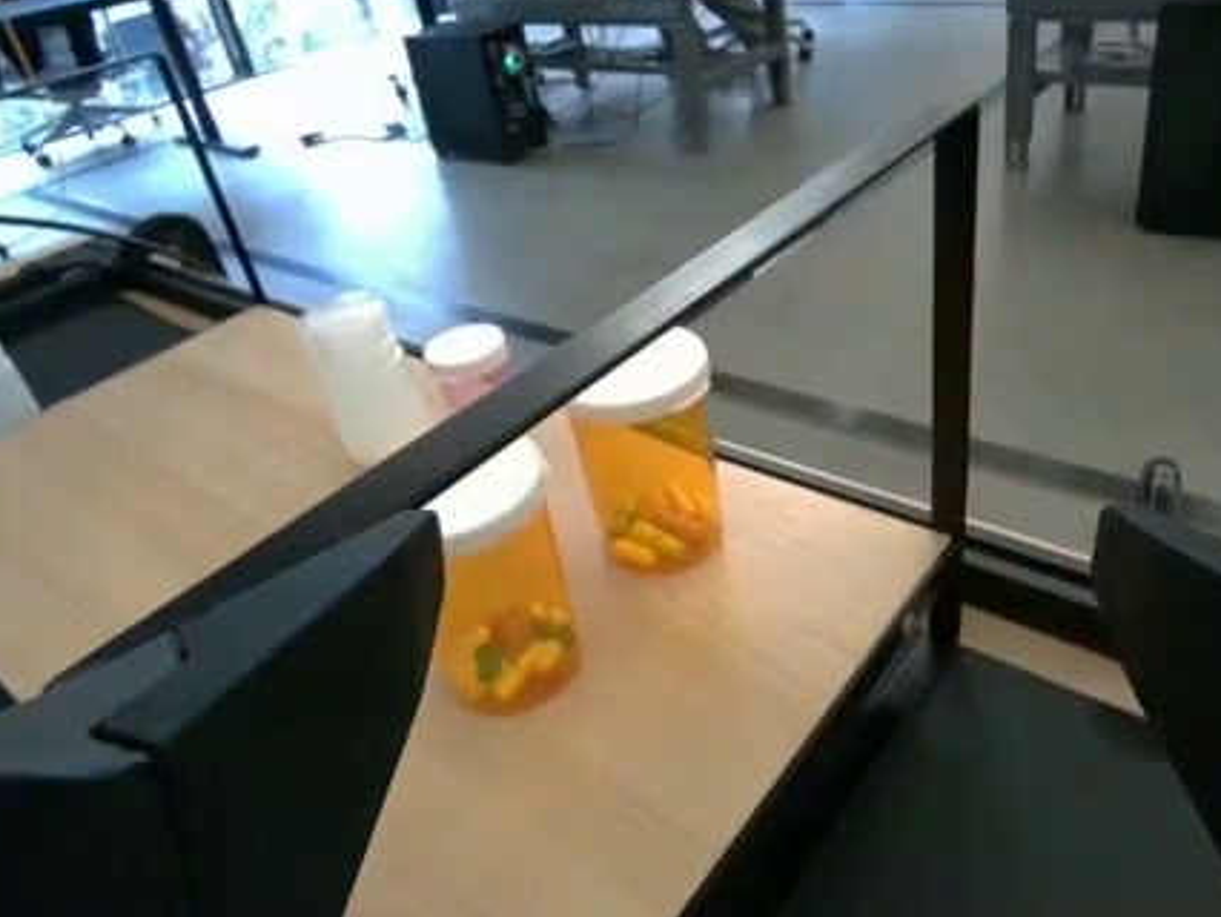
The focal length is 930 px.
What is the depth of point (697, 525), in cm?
28.9
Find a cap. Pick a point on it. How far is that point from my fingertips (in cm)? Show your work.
Where the fingertips would meet: at (791, 568), depth ≈ 10.9 cm
Cap: at (654, 382), depth ≈ 26.1 cm
Ahead = object depth - fingertip depth = 26.1 - 10.9 = 15.2 cm
Right of the fingertips ≈ -2.4 cm
Down from the fingertips ≈ -2.6 cm
Distance = sqrt(ahead^2 + right^2 + down^2) = sqrt(15.2^2 + (-2.4)^2 + (-2.6)^2) = 15.6 cm
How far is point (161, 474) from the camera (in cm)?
37.1
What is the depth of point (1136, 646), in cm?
9.8
